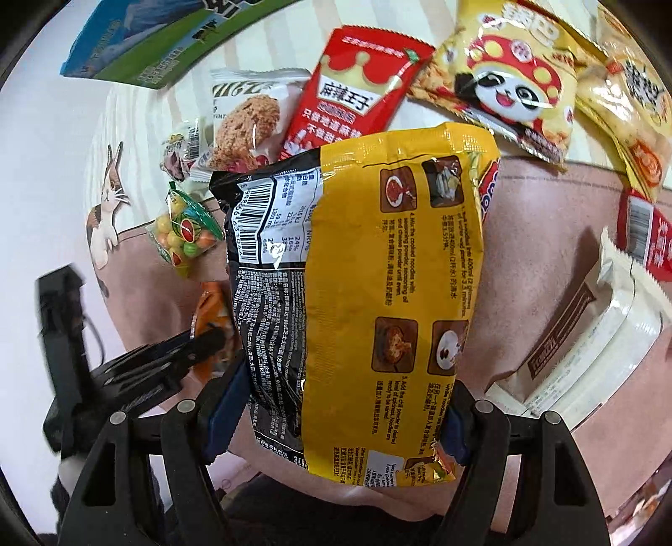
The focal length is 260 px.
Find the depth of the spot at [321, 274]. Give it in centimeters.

8.7 centimeters

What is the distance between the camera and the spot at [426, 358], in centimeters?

7.5 centimeters

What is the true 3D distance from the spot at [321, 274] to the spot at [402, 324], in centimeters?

3.1 centimeters

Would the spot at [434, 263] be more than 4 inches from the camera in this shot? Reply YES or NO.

NO

